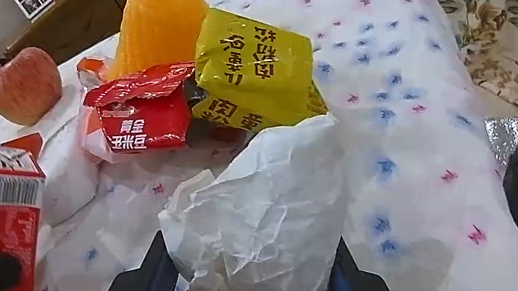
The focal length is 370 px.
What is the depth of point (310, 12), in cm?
26.1
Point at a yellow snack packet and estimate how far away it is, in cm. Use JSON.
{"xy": [253, 68], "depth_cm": 14.6}
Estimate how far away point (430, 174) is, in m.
0.134
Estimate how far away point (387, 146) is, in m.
0.153
